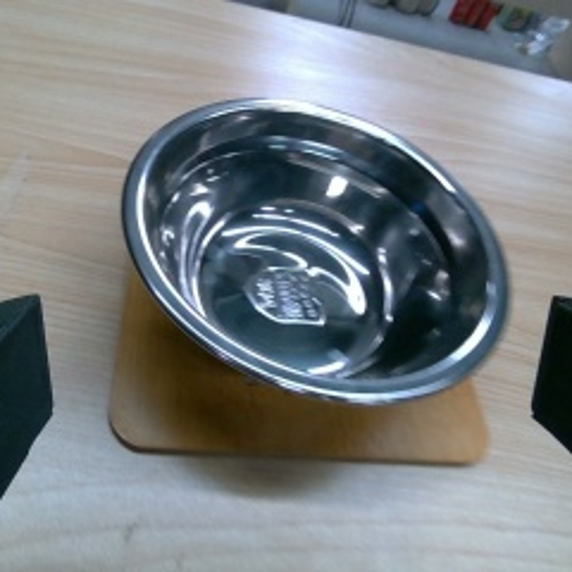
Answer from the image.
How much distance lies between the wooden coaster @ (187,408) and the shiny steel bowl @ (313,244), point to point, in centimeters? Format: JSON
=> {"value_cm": 9.4}
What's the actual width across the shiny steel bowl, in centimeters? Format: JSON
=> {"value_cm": 13.1}
